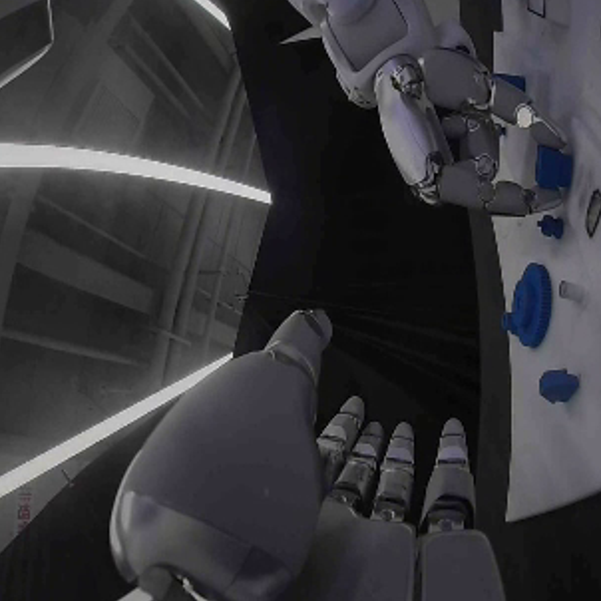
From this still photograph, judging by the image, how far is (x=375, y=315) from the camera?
4.106 ft

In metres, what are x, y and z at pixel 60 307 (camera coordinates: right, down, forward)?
(-1.763, -0.005, 1.535)

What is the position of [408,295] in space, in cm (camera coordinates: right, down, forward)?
(49.6, -2.4, 120.8)

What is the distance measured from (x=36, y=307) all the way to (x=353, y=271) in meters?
2.102

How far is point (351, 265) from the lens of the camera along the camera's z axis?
1.359m

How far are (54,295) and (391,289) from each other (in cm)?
220.7

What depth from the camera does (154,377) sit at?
6.772ft

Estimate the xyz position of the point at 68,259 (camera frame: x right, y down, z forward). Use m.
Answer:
(-1.632, -0.279, 1.505)

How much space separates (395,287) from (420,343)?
0.849 ft

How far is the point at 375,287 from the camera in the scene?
128.6 cm

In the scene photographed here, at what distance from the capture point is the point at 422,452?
72.7cm

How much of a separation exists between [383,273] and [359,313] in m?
0.193

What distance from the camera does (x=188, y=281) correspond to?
2333mm

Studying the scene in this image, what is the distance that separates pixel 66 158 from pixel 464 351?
74.12 inches

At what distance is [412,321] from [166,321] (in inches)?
76.30

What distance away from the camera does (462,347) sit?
1.003 meters

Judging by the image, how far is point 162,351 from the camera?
2.109 m

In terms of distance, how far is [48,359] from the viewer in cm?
147.9
